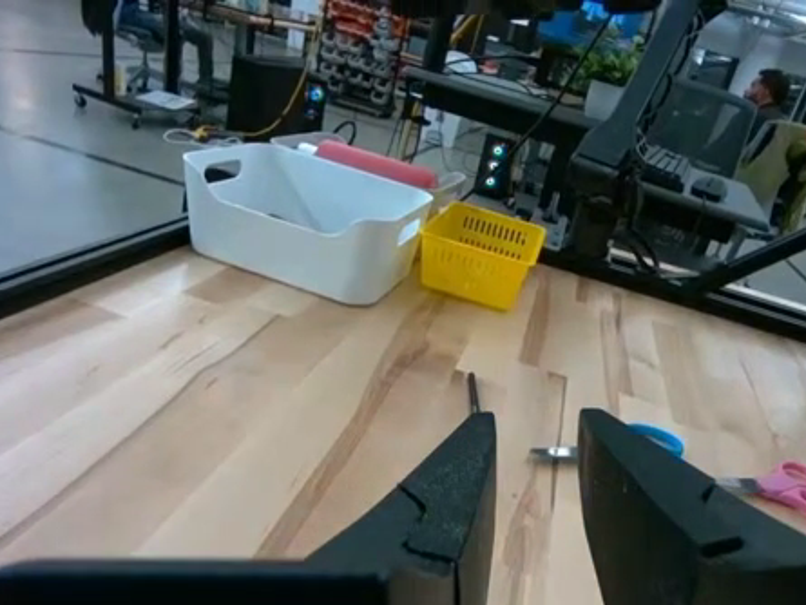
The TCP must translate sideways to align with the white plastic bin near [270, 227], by 7.4 in to the left.
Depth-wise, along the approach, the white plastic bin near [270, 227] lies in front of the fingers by 15.5 in.
